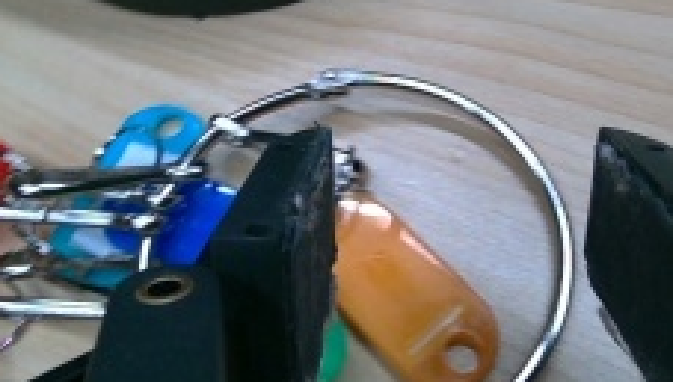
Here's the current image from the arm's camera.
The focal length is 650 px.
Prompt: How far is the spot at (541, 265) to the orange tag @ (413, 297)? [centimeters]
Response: 2.8 cm

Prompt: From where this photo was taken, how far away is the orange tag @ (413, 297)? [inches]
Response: 5.0 in

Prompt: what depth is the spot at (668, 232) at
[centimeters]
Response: 7.2 cm

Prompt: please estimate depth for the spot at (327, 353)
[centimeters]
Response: 12.1 cm

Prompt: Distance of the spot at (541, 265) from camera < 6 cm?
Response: No

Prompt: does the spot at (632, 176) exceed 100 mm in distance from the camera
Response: No

